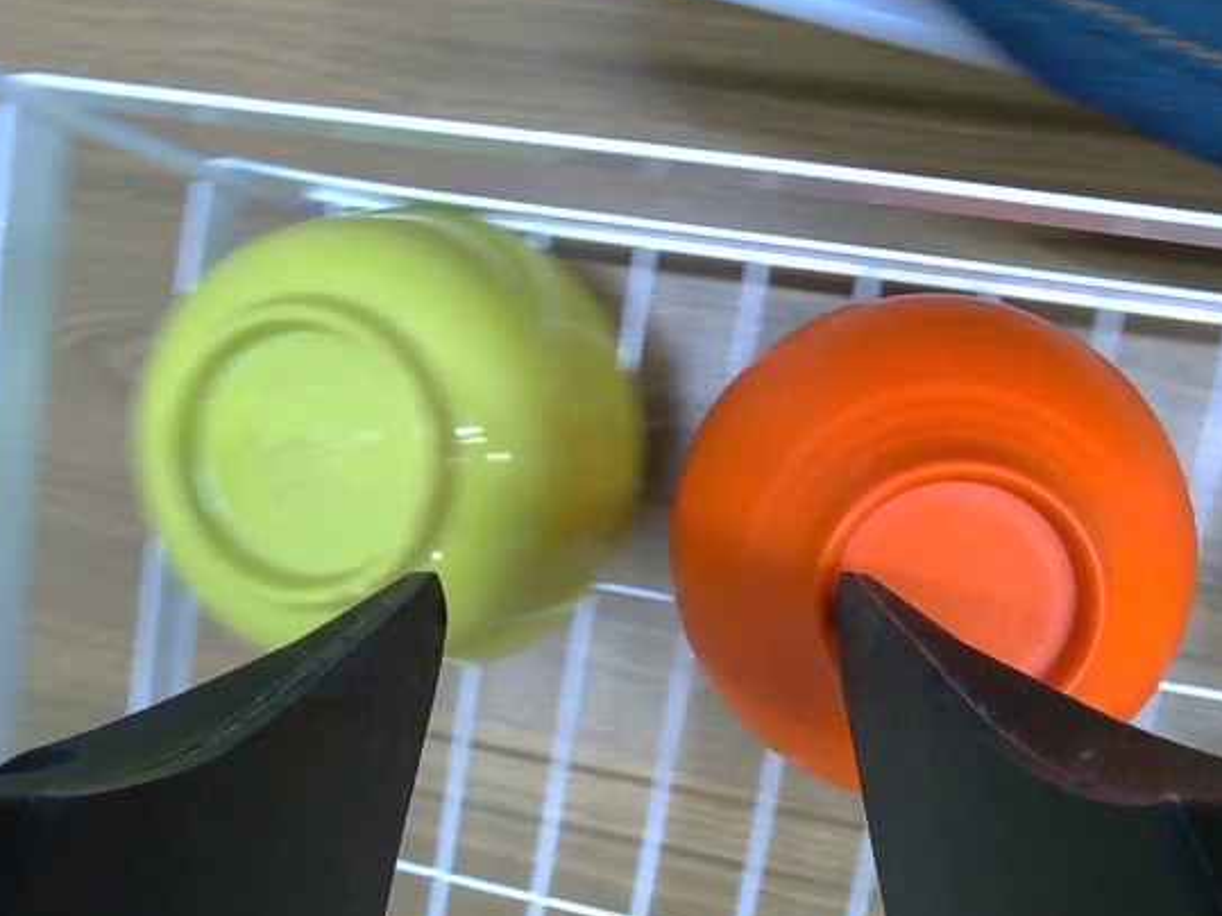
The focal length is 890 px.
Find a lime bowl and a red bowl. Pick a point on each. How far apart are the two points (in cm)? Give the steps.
Lime bowl: at (375, 420), depth: about 16.6 cm
Red bowl: at (942, 511), depth: about 14.3 cm
Offset in the image plane: about 10.1 cm
Depth offset = 16.6 - 14.3 = 2.3 cm
Total distance = sqrt(offset in the image plane^2 + depth offset^2) = sqrt(10.1^2 + 2.3^2) = 10.4 cm
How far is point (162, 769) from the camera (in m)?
0.073
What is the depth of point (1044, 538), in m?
0.141
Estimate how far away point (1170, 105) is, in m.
0.121
